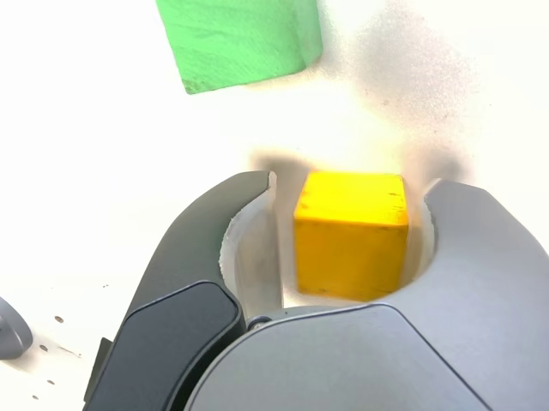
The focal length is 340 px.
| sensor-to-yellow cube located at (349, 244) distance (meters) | 0.116 |
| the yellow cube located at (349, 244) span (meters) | 0.054 |
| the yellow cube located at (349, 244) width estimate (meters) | 0.038 |
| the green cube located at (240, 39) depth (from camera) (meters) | 0.096 |
